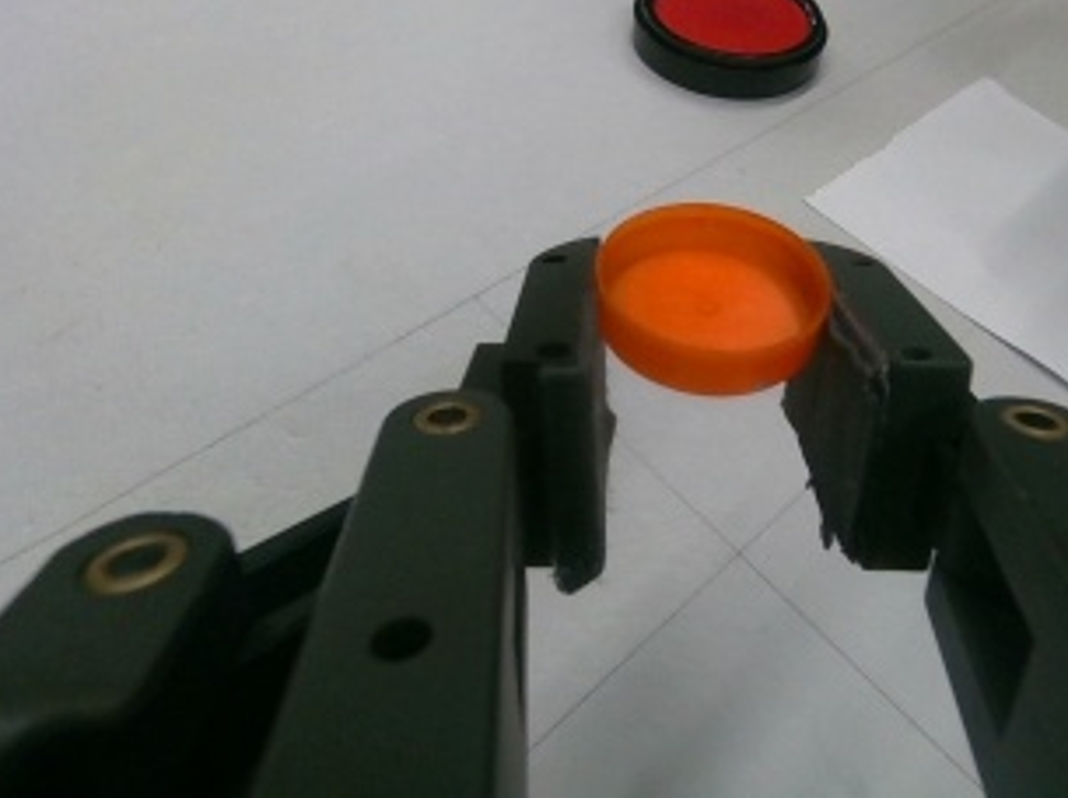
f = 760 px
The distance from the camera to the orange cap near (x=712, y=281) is 0.107 m.
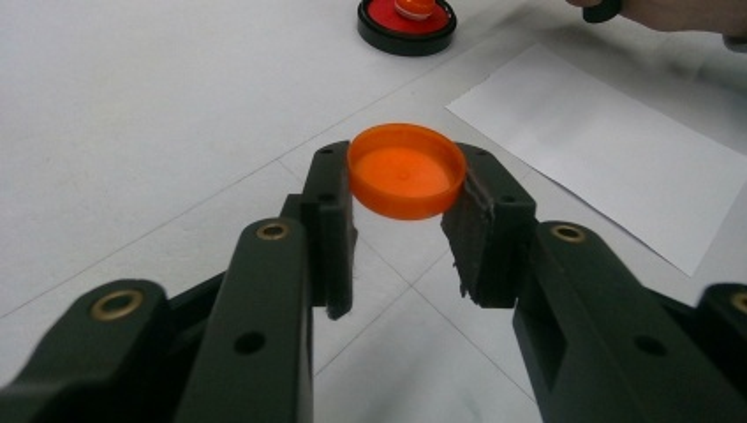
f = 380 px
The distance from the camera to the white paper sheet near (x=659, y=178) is 0.209 m.
